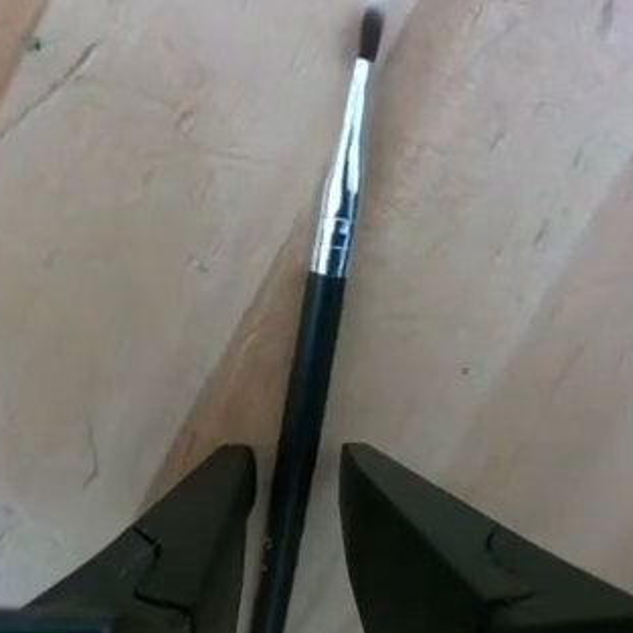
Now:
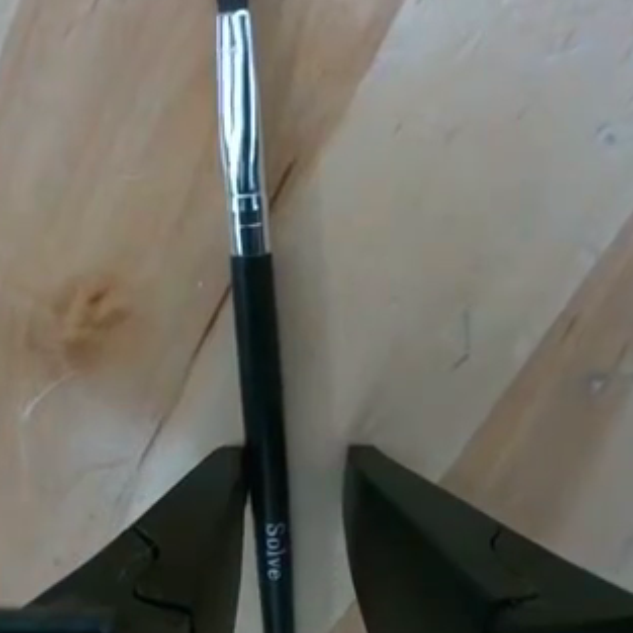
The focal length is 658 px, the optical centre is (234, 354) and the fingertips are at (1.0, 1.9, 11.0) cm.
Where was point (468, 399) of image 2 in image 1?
[104, 513]
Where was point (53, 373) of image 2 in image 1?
out of view
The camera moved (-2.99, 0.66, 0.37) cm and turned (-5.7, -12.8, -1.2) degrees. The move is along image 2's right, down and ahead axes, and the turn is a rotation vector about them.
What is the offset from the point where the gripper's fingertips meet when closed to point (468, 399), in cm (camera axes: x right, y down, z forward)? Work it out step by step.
In image 1: (104, 513)
Lens distortion: small
Without the rotation = (104, 513) rotated by (5.7, 12.8, 1.2) degrees = (251, 441)
Shift in x = 251 - 468 = -217 px
Pixels from centre = 251 - 234 = 17 px
Depth = (focal length · move right - pixels from centre · move ahead) / shift = (658 · (-2.99) - 17 · 0.37) / (-217) = (-1967.42 - 6.29) / (-217) = -1973.71 / (-217) = 9.1 cm
Right of the camera = (x - centre x) · depth / focal length = (468 - 234) · 9.1 / 658 = 3.2 cm
Down from the camera = (y - centre y) · depth / focal length = (399 - 354) · 9.1 / 658 = 0.6 cm
Offset = (right, down, depth) - fingertips = (3.2, 0.6, 9.1) - (1.0, 1.9, 11.0) = (2.2, -1.3, -1.9) cm
Would the fingertips close on that exact spot? no
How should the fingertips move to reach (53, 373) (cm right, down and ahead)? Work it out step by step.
In image 1: out of view, so can't triangulate
Depth by eye ≈ 9.1 cm
Right of the camera = (x - centre x) · depth / focal length = (53 - 234) · 9.1 / 658 = -2.5 cm
Down from the camera = (y - centre y) · depth / focal length = (373 - 354) · 9.1 / 658 = 0.3 cm
Offset = (right, down, depth) - fingertips = (-2.5, 0.3, 9.1) - (1.0, 1.9, 11.0) = (-3.5, -1.6, -1.9) cm
Would the fingertips close on that exact spot? no
